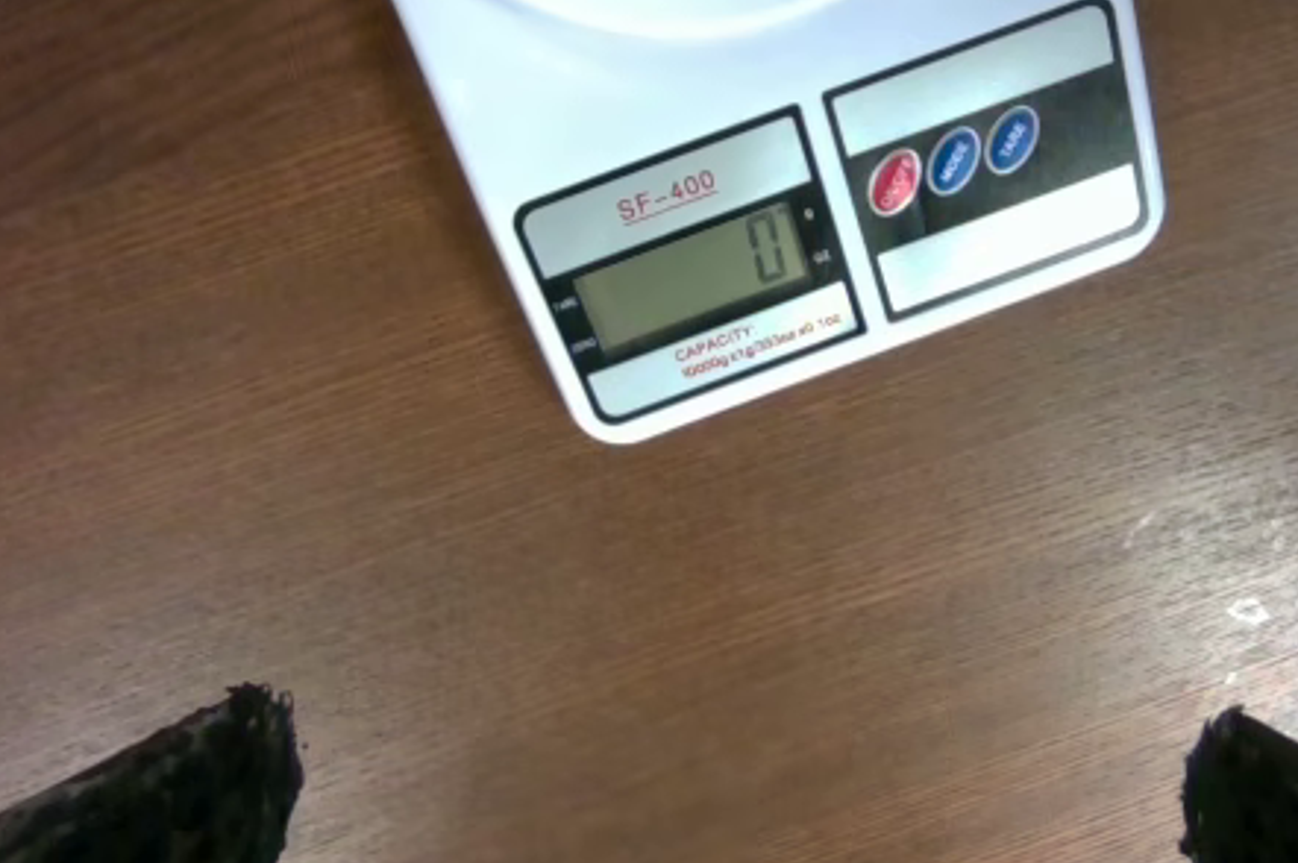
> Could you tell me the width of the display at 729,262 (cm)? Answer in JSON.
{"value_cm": 1.8}
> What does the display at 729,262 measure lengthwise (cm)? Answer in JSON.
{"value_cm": 5.2}
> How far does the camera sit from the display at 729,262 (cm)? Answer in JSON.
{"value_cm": 22.1}
